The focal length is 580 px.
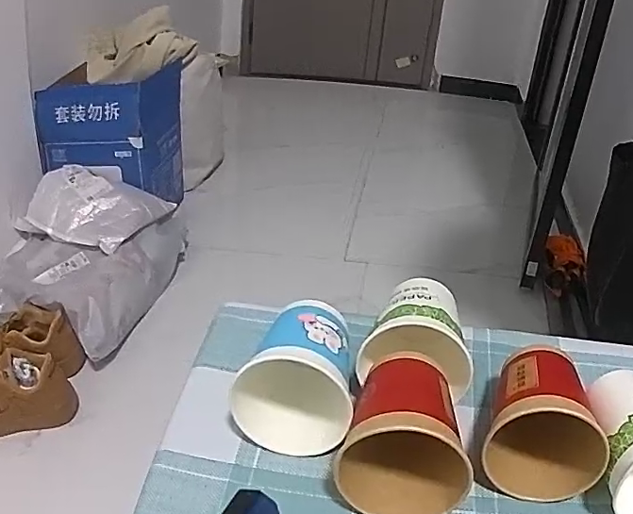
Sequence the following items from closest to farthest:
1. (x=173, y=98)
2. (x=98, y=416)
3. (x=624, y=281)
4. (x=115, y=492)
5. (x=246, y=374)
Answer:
(x=246, y=374) < (x=624, y=281) < (x=115, y=492) < (x=98, y=416) < (x=173, y=98)

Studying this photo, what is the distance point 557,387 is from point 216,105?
55.21 inches

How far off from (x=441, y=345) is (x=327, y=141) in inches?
62.54

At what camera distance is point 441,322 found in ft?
1.16

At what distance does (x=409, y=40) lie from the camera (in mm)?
2347

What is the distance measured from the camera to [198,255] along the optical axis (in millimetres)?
1308

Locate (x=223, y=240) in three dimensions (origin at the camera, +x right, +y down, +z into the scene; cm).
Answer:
(-22.1, -4.1, 136.1)

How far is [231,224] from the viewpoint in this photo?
4.662 feet

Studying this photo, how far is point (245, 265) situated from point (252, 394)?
95.5 cm

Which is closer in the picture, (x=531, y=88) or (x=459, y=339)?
(x=459, y=339)

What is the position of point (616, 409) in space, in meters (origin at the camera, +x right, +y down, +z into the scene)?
(0.174, 0.088, 0.299)

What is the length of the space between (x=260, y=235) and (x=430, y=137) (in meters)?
0.85

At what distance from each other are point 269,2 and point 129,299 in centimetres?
175.5

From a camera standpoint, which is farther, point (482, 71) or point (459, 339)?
point (482, 71)

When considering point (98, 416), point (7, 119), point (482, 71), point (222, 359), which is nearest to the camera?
point (222, 359)

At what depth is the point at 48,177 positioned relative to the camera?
3.852 ft

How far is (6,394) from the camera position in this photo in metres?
0.84

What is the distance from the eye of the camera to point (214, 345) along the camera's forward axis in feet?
1.38

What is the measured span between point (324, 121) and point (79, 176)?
1062 mm

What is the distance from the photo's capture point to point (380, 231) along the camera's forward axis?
1.40 meters

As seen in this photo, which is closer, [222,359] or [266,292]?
[222,359]

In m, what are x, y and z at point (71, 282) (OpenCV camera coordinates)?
(-0.459, 0.030, 1.012)

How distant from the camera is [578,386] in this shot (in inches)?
12.17
